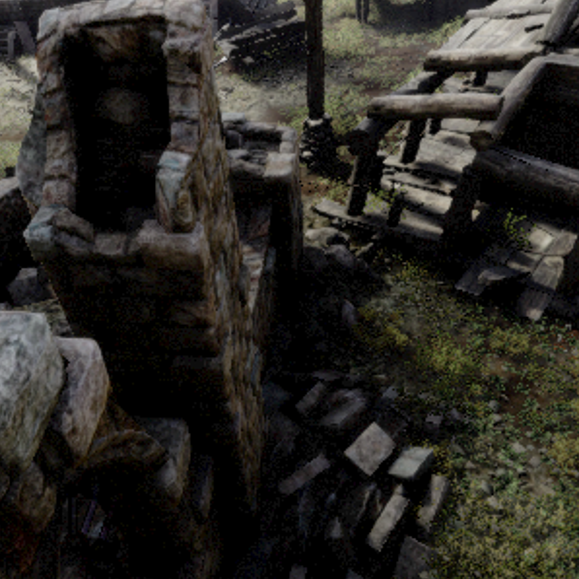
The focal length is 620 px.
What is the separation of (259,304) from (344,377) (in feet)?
6.85

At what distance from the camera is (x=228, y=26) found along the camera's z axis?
70.6ft

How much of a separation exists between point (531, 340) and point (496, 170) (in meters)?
3.03

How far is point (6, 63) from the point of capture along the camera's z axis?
23.2m

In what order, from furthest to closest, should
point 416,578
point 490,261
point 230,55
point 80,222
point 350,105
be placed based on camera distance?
point 230,55
point 350,105
point 490,261
point 416,578
point 80,222

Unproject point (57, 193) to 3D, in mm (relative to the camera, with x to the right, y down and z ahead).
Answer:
(-1831, -748, 4757)

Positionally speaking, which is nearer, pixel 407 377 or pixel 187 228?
pixel 187 228

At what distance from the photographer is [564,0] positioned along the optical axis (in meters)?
12.4

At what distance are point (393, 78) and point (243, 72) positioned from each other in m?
4.86

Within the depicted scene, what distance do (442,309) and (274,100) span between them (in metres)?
10.1

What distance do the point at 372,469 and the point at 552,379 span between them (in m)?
3.73

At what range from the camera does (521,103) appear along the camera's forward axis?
1166 centimetres

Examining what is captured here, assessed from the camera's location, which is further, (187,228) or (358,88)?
(358,88)

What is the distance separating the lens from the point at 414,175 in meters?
15.4

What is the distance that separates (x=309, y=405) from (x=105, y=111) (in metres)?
5.66

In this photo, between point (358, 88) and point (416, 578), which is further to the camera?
point (358, 88)

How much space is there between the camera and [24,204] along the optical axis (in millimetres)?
11464

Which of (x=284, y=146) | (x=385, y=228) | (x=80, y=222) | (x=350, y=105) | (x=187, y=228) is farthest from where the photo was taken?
(x=350, y=105)

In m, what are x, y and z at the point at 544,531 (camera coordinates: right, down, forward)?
(3.17, 3.05, 8.00)

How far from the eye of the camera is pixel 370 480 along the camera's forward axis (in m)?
8.35

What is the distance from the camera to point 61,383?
296 centimetres

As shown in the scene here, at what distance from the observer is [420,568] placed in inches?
302

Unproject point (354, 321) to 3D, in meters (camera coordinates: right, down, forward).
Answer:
(1.14, 0.61, 11.50)
